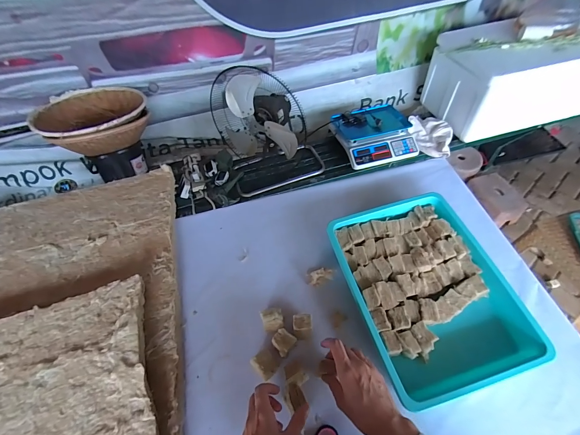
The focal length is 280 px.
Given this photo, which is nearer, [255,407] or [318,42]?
[255,407]

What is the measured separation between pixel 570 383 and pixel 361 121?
1175mm

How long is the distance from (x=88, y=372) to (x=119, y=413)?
0.09m

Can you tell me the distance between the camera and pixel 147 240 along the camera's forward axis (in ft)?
2.06

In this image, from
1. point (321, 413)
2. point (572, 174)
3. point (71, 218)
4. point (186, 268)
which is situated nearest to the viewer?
point (321, 413)

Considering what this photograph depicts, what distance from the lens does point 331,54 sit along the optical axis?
1.42 meters

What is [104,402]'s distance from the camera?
0.44 metres

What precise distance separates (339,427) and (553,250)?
1045 mm

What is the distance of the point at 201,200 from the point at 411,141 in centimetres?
98.1

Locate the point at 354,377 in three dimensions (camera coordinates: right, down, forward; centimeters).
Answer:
(8.9, 21.9, 38.9)

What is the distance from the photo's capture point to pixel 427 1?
4.427 ft

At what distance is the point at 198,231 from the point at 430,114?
1438mm

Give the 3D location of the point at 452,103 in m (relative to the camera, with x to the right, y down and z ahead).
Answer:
(0.760, -0.533, 1.330)

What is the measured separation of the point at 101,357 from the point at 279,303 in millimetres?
308

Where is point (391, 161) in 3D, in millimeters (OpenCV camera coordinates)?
(455, -253, 1280)

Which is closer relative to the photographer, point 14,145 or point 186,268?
point 186,268

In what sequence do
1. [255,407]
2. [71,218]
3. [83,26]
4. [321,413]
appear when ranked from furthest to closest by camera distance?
[83,26] → [71,218] → [321,413] → [255,407]

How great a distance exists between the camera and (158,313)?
533 mm

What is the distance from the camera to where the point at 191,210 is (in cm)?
125.3

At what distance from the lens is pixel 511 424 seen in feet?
1.45

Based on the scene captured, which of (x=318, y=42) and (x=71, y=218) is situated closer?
(x=71, y=218)

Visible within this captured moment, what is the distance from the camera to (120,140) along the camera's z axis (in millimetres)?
1145

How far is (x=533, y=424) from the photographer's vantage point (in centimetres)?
43.7
